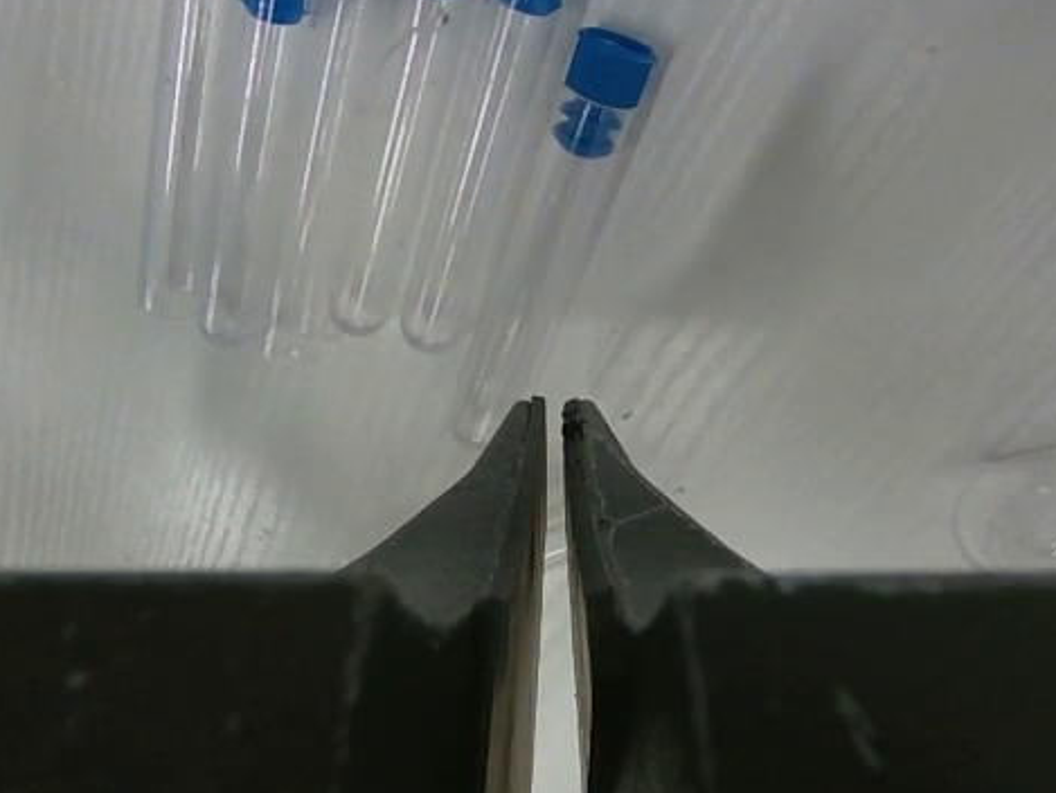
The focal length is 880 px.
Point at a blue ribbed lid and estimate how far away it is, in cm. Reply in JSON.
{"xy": [613, 66], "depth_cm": 13.8}
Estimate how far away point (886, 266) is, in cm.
15.4
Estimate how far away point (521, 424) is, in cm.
12.9
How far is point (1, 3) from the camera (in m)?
0.160
